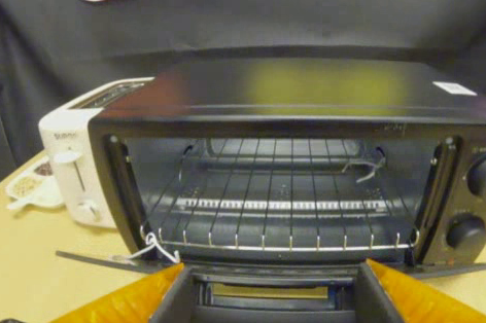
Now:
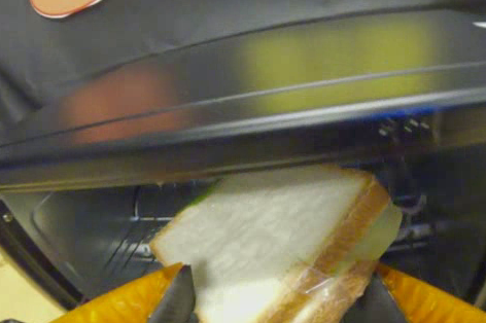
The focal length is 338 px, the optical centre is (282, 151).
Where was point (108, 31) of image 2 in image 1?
[136, 22]
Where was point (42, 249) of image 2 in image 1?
[135, 184]
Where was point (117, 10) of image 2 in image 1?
[148, 6]
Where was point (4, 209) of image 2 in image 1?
[125, 150]
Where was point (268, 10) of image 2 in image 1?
[279, 32]
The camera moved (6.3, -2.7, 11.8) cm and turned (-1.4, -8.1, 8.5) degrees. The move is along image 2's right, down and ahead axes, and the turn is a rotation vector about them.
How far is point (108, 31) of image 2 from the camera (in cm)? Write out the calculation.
Same point in image 1: (136, 22)
Lens distortion: too large to triangulate
Depth by eye ≈ 54.2 cm
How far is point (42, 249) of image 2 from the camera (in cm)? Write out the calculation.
Same point in image 1: (135, 184)
Lens distortion: too large to triangulate
Depth by eye ≈ 15.4 cm
